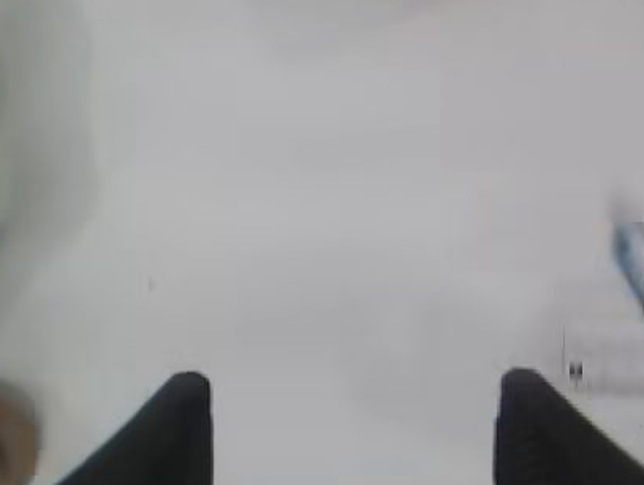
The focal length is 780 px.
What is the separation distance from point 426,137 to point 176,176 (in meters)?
0.102

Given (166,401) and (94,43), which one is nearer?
(166,401)

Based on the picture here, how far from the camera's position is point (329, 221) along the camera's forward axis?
31.2 centimetres

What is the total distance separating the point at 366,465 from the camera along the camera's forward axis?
31.5 centimetres

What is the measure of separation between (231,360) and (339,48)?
0.434ft

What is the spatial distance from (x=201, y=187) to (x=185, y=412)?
0.706 ft

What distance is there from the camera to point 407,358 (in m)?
0.313

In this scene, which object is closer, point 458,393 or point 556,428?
point 556,428

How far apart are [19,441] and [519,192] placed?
0.216 m

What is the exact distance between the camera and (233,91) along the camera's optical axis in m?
0.311

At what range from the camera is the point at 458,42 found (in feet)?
1.017

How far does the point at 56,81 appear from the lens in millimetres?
312

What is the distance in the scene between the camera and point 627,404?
0.312 metres

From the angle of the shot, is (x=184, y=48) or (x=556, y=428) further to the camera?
(x=184, y=48)

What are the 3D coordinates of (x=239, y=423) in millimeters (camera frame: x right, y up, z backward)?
(-33, -72, -315)

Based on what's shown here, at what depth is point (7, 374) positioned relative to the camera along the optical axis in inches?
12.42

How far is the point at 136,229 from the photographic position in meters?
0.313

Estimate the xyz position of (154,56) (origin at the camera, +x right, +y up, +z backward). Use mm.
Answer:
(-67, 74, -311)

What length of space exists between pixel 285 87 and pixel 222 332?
101 millimetres

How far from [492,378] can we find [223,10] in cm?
18.2

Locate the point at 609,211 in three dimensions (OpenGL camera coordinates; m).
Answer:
(0.116, 0.012, -0.310)
